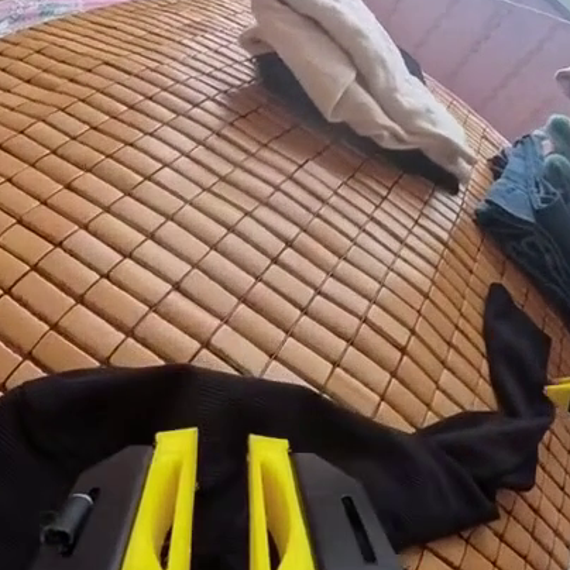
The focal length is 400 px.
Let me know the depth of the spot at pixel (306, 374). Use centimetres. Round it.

Close to 29 cm.

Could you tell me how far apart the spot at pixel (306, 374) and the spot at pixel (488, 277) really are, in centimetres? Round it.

I'd say 32 cm.

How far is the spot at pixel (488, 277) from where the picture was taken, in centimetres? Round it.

Roughly 49 cm.

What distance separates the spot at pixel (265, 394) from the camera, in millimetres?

About 259 mm from the camera.

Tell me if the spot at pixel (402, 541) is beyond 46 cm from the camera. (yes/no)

no

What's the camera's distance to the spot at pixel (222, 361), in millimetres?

271 mm.

